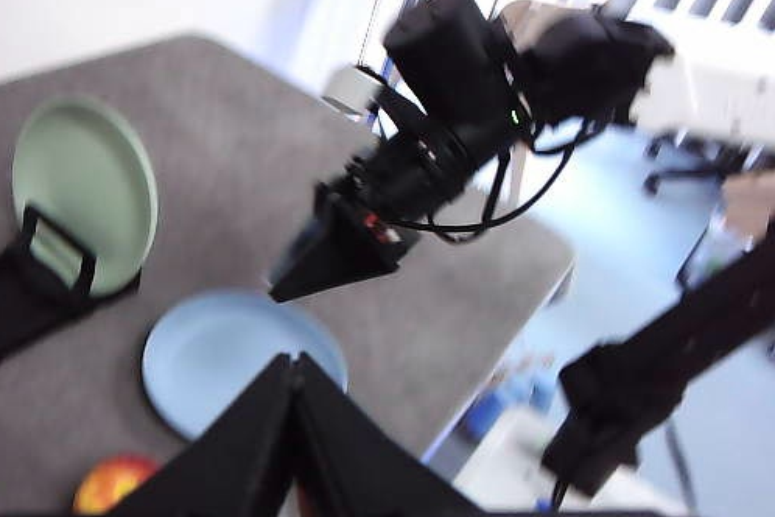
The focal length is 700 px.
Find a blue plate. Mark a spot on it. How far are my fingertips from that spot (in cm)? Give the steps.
Where the fingertips would meet: pixel (297, 402), depth ≈ 12.3 cm
Blue plate: pixel (226, 363), depth ≈ 69.9 cm
Ahead = object depth - fingertip depth = 69.9 - 12.3 = 57.6 cm
Right of the fingertips ≈ -6.6 cm
Down from the fingertips ≈ 10.0 cm
Total distance = √(ahead² + right² + down²) = √(57.6² + (-6.6)² + 10.0²) = 58.8 cm
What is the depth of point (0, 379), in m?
0.638
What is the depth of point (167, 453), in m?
0.618
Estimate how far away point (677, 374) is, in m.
0.582
